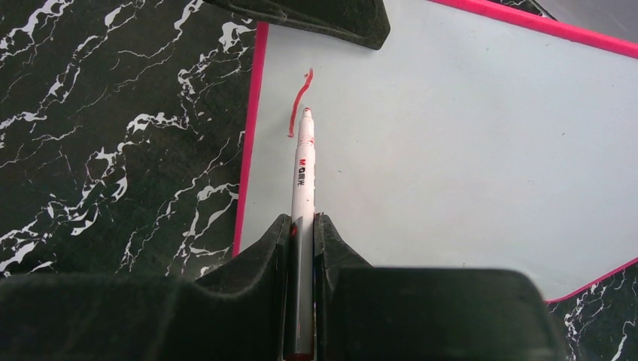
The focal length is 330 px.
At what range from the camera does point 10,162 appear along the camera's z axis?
0.332m

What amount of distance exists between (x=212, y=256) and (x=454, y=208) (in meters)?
0.258

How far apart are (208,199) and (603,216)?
0.388 metres

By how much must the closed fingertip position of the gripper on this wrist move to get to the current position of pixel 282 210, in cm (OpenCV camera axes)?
(-2.1, 0.4, 10.8)

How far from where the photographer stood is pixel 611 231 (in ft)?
1.002

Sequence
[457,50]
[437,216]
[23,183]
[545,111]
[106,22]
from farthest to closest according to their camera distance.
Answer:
[106,22], [23,183], [437,216], [545,111], [457,50]

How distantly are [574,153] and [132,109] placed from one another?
415 mm

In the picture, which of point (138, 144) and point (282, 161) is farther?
point (138, 144)

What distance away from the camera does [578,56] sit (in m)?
0.175

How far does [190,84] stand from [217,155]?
8.8 centimetres

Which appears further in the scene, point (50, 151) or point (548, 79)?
point (50, 151)

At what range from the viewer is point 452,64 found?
0.176 m

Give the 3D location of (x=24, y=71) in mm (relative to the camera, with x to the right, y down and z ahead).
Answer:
(-313, -120, 342)

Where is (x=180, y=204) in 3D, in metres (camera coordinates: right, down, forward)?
(-0.156, 0.023, 0.363)

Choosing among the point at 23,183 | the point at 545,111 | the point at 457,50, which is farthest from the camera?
the point at 23,183

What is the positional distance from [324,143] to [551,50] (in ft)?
0.442

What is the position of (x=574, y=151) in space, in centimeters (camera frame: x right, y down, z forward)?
(18.0, -2.3, 22.8)

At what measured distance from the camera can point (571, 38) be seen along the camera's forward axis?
167 mm

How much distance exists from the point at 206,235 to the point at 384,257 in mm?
197

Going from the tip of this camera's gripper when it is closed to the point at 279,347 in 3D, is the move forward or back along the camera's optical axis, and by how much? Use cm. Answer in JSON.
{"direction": "back", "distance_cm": 5.5}

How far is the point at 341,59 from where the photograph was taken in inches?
6.78

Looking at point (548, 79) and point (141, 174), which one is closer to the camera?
point (548, 79)

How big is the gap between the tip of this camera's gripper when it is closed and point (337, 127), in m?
0.078

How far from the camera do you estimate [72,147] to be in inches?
13.59

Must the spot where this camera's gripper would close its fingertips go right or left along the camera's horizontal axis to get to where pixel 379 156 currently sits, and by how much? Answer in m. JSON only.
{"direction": "right", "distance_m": 0.049}

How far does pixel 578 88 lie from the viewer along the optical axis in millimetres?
190

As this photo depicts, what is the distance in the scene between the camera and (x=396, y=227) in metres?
0.284
